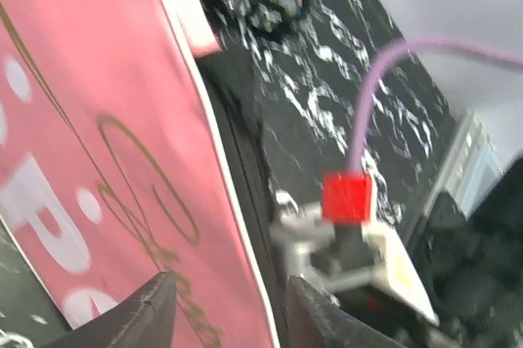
Query: How far left or right should I steer the arm to line up with the pink bag at (74, 67)? In cm, please. Format: JSON Count left as positive.
Result: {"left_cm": 7.1}
Query: For this image, determine the depth of the pink bag at (74, 67). In cm, please. Format: JSON
Result: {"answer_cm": 19.1}
